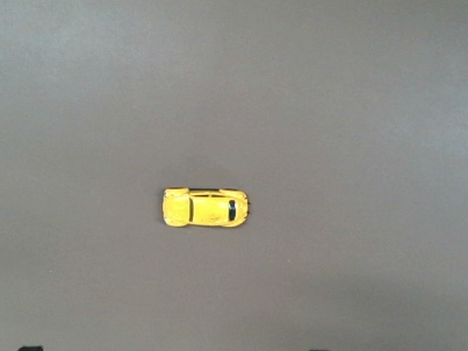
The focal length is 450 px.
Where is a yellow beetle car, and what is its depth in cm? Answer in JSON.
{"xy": [200, 206], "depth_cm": 54.4}
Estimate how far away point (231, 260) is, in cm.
59.1
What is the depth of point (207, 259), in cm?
59.3
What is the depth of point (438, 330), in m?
0.588
